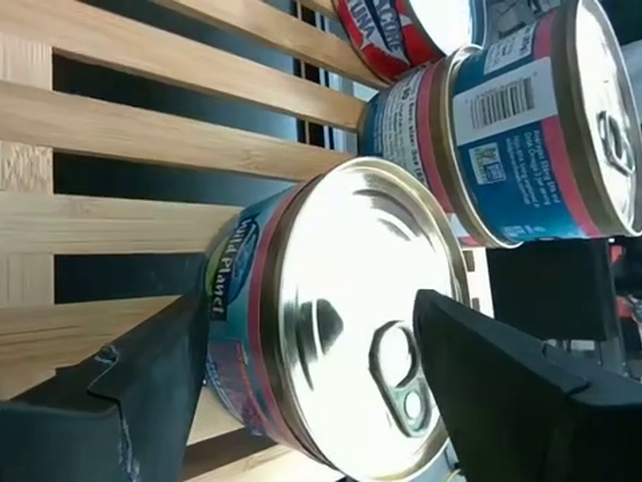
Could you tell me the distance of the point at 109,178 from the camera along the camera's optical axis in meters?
0.12

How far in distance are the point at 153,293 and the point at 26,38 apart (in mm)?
75

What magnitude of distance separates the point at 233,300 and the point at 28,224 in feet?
0.17

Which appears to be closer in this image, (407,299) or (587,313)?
(407,299)

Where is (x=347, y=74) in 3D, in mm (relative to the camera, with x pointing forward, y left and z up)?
(200, -12, 76)

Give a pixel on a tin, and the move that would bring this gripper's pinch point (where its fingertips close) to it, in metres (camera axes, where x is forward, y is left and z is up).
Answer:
(321,315), offset (-0.001, 0.000, -0.001)

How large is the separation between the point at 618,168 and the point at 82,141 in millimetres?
185

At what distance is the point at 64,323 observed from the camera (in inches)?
4.04

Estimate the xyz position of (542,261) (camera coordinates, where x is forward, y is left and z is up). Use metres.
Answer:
(2.313, -1.117, -0.105)

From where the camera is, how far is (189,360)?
0.279 ft

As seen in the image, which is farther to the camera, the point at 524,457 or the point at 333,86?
the point at 333,86

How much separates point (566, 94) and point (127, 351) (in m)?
0.14

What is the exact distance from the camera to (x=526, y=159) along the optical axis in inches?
5.67

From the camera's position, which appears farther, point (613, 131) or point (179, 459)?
point (613, 131)

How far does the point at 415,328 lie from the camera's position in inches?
4.41

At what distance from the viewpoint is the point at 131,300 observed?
11.5cm

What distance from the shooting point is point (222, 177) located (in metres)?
0.15

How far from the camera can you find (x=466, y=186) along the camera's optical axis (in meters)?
0.16
